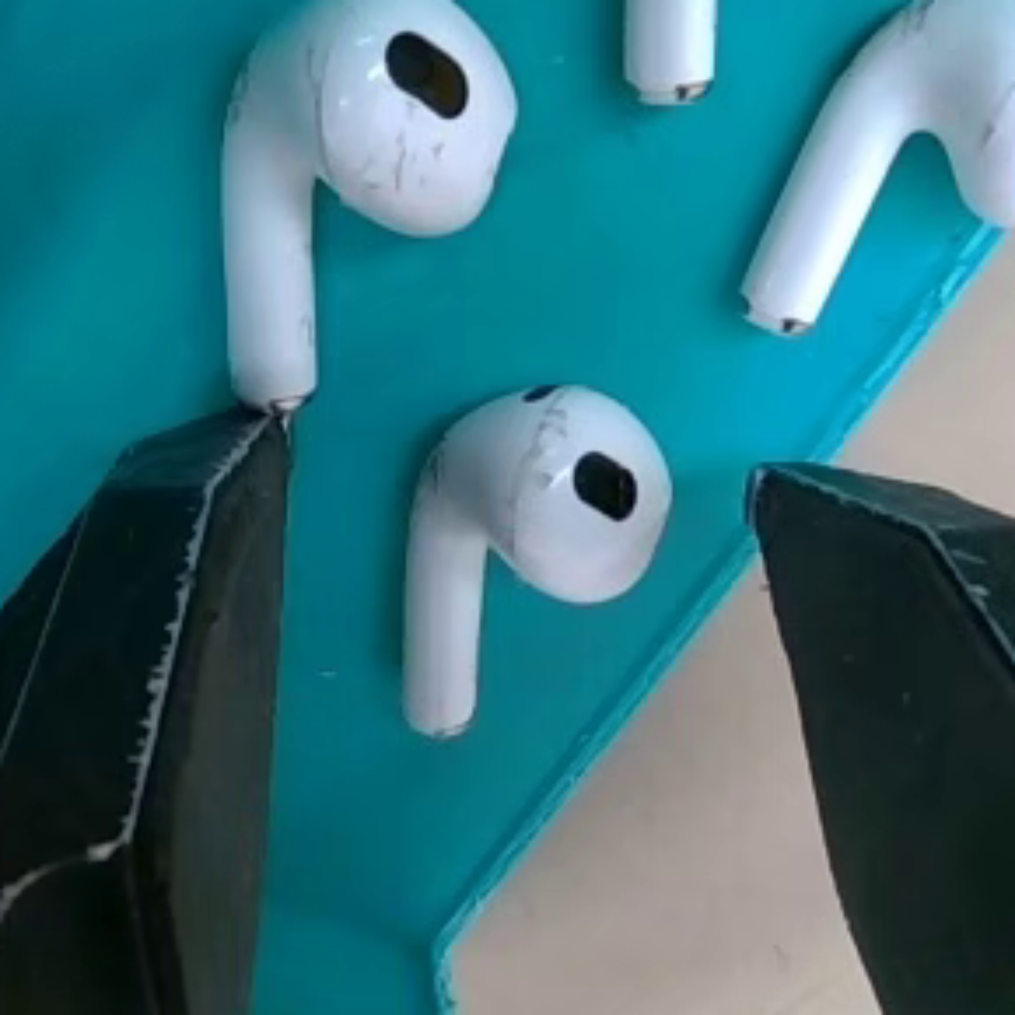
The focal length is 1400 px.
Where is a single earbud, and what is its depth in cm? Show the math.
Position in the image: (516, 526)
Endpoints: (402, 624), (640, 422)
Size in the image = sqrt((640 - 402)**2 + (624 - 422)**2) = 312 px
Real size ~ 2.3 cm
Depth = focal length * real size / size in the image = 1400 * 2.3 / 312 = 10.3 cm
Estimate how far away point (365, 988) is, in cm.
11.8
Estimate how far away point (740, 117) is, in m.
0.097
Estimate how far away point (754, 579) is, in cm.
11.1
